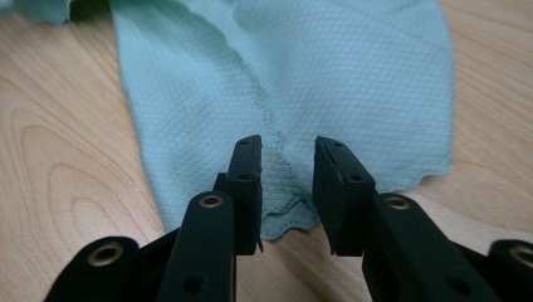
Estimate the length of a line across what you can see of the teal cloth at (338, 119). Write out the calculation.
Physical span: about 13.2 cm
Opposite edges: (133, 119), (451, 119)
Apparent span = 451 - 133 = 318 px
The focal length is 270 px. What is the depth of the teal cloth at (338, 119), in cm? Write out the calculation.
Depth = focal length * physical span / apparent span = 270 * 13.2 / 318 = 11.2 cm
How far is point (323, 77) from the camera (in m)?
0.110
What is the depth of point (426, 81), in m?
0.105
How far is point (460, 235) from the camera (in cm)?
10.2
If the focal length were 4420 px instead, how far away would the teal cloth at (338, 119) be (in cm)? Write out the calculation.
Depth = focal length * physical span / apparent span = 4420 * 13.2 / 318 = 183.5 cm
